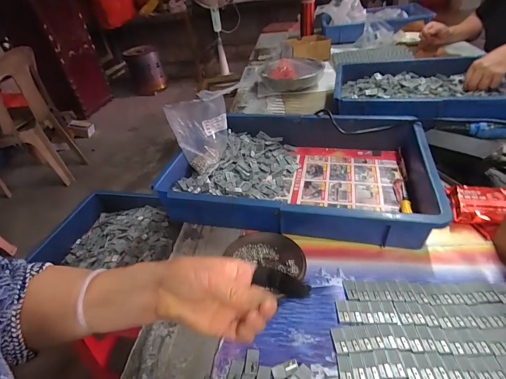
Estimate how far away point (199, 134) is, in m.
0.53
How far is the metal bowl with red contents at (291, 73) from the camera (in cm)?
95.4
